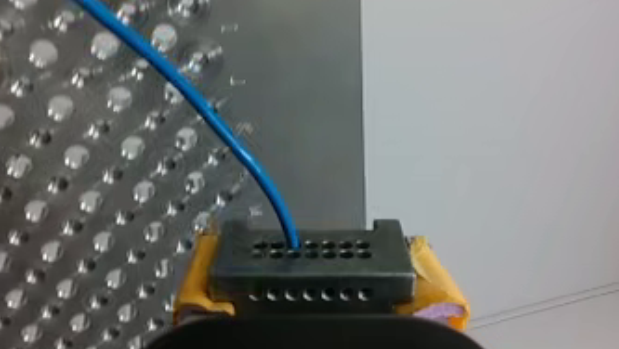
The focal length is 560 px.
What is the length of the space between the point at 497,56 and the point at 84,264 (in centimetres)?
92.9

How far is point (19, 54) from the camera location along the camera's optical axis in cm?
18.4

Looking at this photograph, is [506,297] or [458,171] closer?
[458,171]

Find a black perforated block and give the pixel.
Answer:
(315, 264)

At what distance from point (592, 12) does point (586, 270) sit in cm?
64.4

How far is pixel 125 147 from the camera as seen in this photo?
20.9 centimetres

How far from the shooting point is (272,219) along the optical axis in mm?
242

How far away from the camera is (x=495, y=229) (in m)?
1.229

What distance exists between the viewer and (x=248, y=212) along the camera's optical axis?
0.237m

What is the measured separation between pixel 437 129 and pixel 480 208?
237 millimetres

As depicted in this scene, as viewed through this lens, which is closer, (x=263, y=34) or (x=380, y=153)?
(x=263, y=34)

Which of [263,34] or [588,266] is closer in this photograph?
[263,34]

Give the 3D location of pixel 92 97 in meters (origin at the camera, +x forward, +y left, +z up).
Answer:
(0.197, 0.077, 0.027)

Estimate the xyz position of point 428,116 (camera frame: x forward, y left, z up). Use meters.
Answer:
(1.041, -0.220, 0.109)

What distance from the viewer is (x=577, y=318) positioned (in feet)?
4.339

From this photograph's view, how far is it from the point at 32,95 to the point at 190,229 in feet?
0.261

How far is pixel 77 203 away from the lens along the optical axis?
0.215 meters

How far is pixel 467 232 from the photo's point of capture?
1.215 metres
